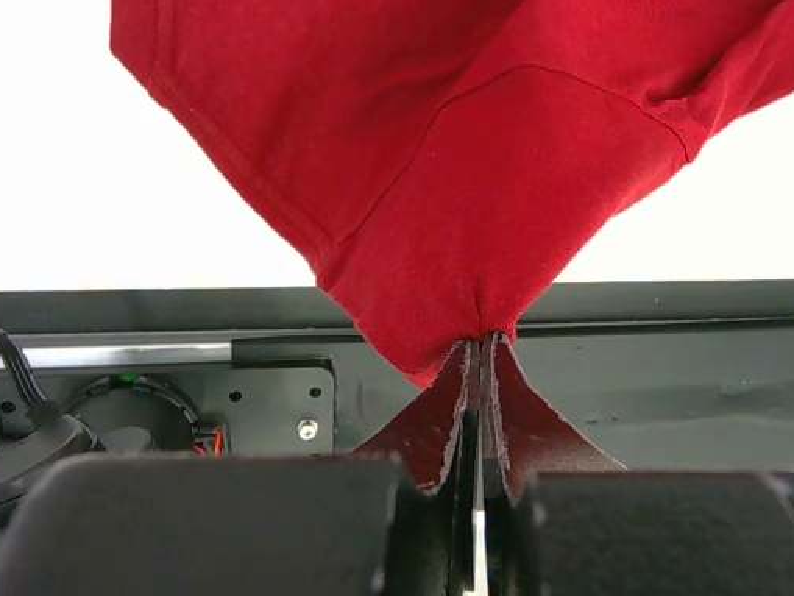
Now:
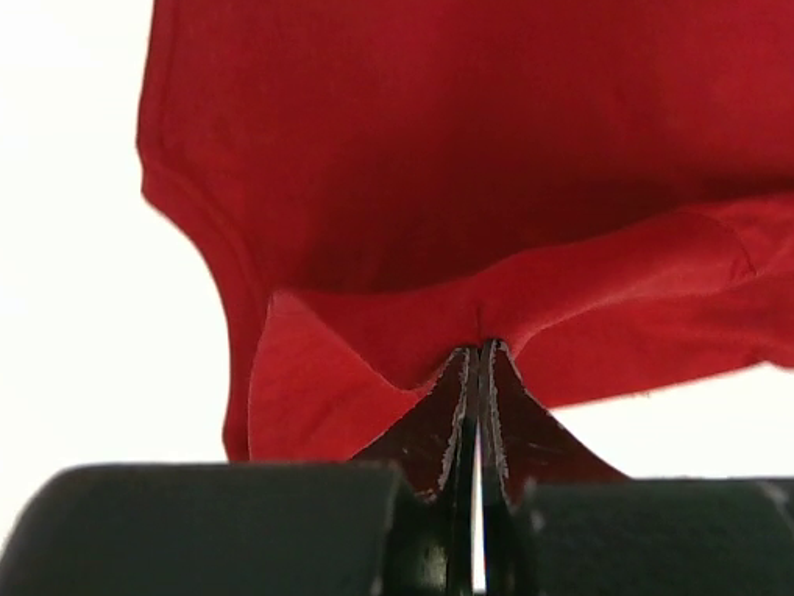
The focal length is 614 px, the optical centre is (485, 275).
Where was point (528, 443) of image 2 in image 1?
on the gripper
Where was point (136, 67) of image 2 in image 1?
out of view
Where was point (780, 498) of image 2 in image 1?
on the gripper
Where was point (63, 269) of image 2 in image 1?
out of view
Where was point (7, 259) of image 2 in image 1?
out of view
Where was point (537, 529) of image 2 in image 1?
on the gripper
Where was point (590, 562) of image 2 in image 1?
on the gripper
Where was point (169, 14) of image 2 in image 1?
out of view
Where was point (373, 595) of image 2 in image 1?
on the gripper
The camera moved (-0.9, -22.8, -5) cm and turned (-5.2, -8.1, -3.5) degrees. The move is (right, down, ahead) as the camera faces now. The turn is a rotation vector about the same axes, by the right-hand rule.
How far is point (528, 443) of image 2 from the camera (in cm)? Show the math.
Match in image 1: it moves with the camera, so can't triangulate
Depth ≈ 8.3 cm
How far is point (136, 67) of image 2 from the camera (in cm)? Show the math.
Match in image 1: out of view, so can't triangulate
Depth ≈ 25.9 cm
